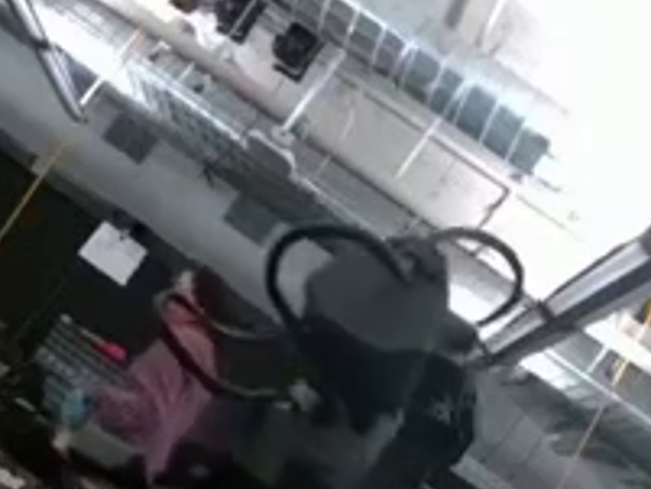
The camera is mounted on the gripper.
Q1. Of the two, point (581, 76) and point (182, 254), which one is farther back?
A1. Point (182, 254).

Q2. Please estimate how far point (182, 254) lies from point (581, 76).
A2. 2.10 m.

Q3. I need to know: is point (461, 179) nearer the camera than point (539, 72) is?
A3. No.

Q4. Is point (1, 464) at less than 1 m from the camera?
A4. No.

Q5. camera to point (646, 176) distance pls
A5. 4.02 m.

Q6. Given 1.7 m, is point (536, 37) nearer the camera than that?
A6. No.

